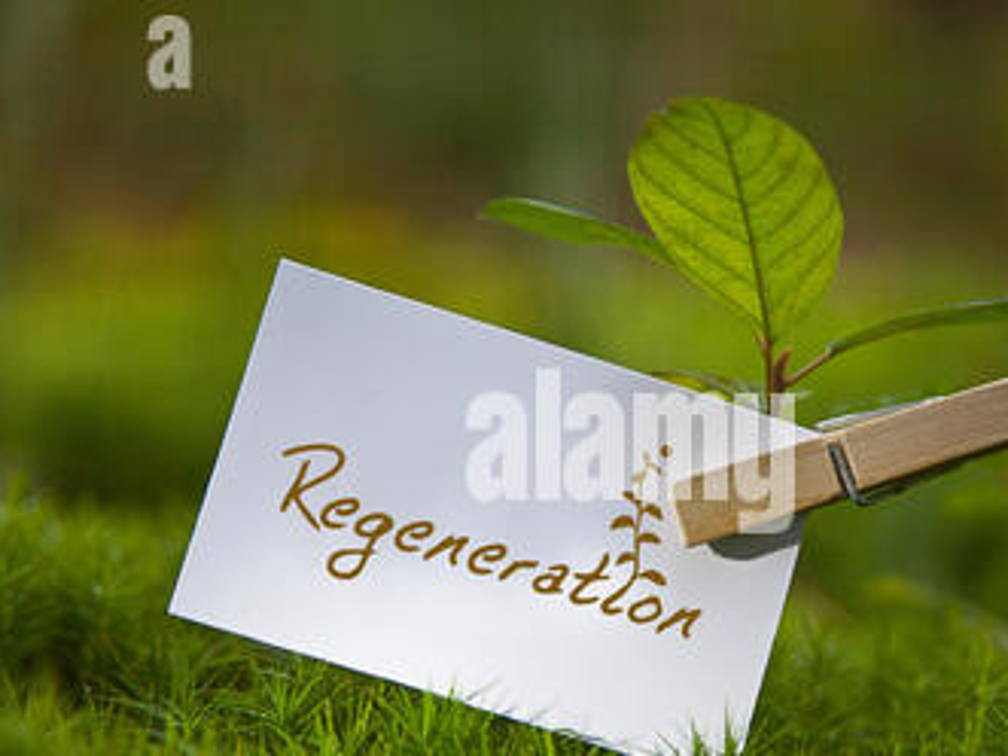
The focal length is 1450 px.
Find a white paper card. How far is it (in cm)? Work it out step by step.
Location: (470, 562)
Opposite edges: (239, 410), (762, 672)
Apparent size = √((762 - 239)² + (672 - 410)²) = 585 px
Real size ≈ 9.1 cm
Distance = focal length · real size / apparent size = 1450 · 9.1 / 585 = 22.6 cm
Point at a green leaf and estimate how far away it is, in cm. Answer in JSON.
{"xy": [957, 318], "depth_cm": 22.4}
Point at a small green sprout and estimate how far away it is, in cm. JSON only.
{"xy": [744, 233], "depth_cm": 21.9}
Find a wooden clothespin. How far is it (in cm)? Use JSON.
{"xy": [909, 443], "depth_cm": 21.3}
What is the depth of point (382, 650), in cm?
22.3
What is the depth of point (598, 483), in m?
0.228
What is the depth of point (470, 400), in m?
0.229
